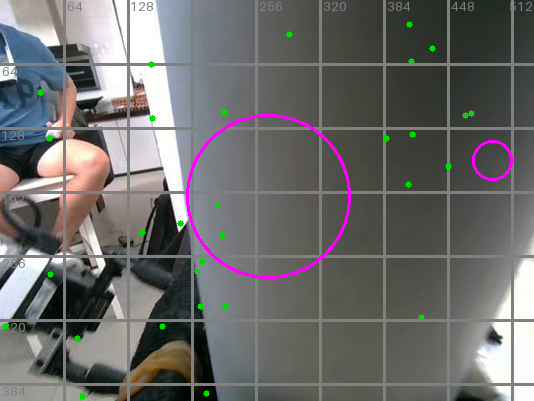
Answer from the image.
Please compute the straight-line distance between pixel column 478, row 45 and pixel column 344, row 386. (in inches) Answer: 2.3 inches
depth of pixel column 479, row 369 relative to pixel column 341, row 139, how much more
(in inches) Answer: 0.8 inches
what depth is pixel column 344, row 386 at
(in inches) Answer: 2.5 inches
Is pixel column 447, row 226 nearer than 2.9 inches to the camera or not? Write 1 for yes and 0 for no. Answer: 1
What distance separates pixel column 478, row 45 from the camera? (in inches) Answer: 1.6 inches
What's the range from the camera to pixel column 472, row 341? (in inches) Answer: 2.5 inches
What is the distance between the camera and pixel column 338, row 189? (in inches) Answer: 1.9 inches
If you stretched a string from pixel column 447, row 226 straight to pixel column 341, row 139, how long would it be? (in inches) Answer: 0.8 inches
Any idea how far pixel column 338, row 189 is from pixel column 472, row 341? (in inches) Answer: 1.7 inches
